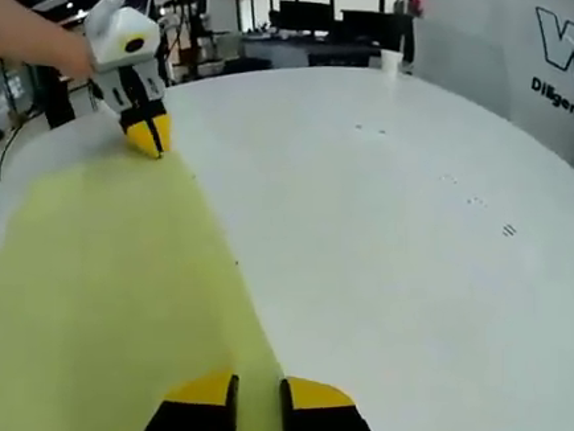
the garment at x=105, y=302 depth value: 134 millimeters
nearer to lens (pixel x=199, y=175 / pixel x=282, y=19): Pixel x=199, y=175
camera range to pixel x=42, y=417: 71 millimeters
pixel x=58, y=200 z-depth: 223 millimeters
